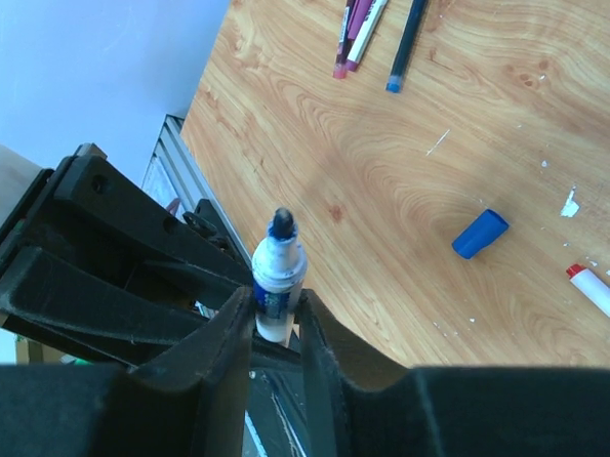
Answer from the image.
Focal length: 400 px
The sideways correction needed to align the end effector with the pen seen at <410, 33> is 10.4 cm right.
The red cap seen at <574, 268> lies to the gripper's right.
The depth of the blue label seen at <272, 304> is 12.3 cm.
The fingertips would come level with the pen seen at <410, 33> after a forward move of 22.7 cm.
Looking through the camera, the red cap seen at <574, 268> is about 20.6 cm away.
In the left-right direction, the blue label seen at <272, 304> is displaced from the claw by 0.4 cm right.
